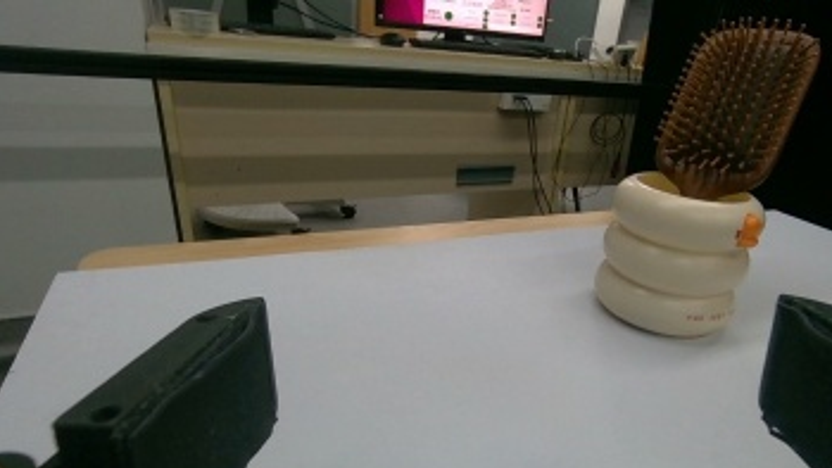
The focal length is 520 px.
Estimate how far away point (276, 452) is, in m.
0.24
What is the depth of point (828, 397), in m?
0.08
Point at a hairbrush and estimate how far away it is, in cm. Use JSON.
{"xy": [752, 60], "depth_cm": 35.7}
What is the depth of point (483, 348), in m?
0.34
